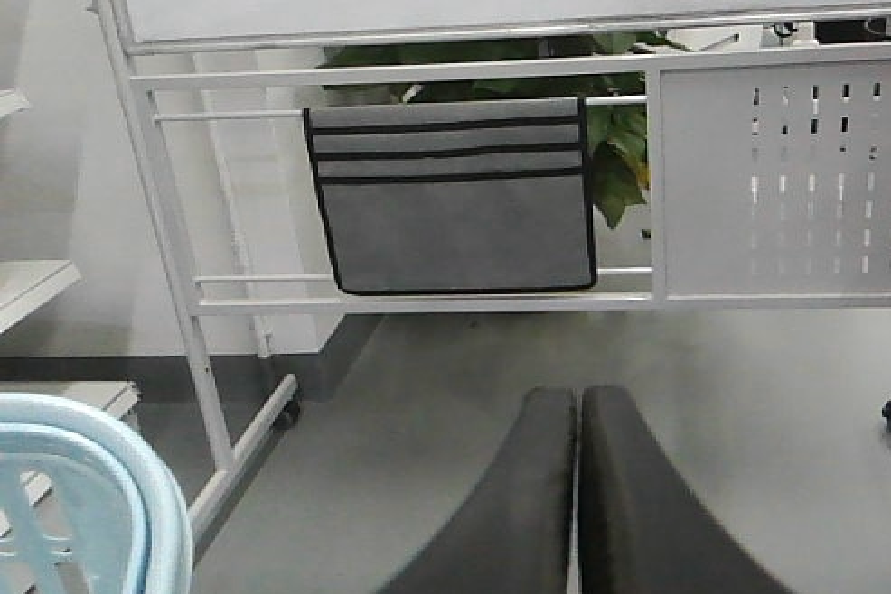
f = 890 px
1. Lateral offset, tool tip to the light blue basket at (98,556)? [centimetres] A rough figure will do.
That's 15 centimetres left.
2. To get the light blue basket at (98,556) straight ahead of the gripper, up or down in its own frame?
The gripper should go down.
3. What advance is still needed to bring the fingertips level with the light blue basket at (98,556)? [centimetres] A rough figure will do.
13 centimetres.
